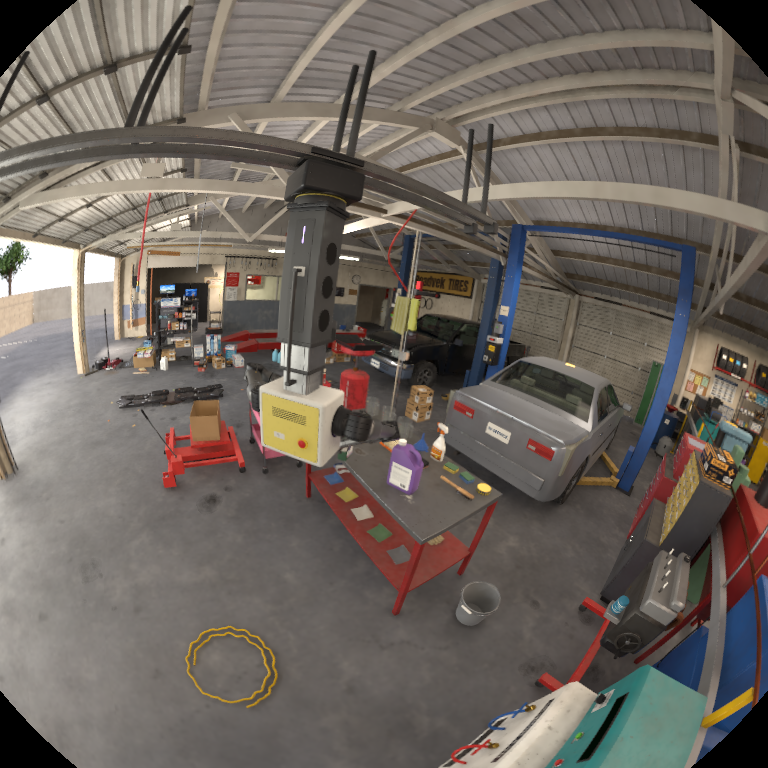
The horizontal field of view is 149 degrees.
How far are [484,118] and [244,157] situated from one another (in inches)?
167.54

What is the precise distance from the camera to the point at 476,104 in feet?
8.53

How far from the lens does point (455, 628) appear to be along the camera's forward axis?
1.51m

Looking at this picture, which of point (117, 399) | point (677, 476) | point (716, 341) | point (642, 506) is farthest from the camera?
point (716, 341)

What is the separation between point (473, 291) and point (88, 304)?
21.18 metres

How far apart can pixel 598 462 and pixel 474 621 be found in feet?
12.69

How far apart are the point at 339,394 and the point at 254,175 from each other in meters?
6.93

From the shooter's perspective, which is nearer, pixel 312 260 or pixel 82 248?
pixel 312 260

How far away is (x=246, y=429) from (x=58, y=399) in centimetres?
410.6

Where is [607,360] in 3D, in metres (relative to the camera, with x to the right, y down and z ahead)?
(6.521, -0.686, 6.914)

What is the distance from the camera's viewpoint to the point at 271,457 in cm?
291.8

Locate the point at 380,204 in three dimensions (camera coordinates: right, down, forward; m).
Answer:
(-0.096, -4.900, 7.068)

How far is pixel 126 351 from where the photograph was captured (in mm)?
6044

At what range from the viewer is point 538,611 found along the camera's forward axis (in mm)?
1585

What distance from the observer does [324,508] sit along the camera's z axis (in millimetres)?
2587

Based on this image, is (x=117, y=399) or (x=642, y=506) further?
(x=117, y=399)

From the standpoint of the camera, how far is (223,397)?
4.52m

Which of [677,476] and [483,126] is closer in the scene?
[677,476]

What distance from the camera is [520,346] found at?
7.96m

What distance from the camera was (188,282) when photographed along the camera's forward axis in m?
10.47

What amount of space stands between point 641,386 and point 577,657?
7.87 m

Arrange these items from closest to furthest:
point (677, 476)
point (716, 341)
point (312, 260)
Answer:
point (312, 260), point (677, 476), point (716, 341)

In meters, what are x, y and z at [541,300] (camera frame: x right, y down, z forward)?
(5.186, -2.749, 8.543)
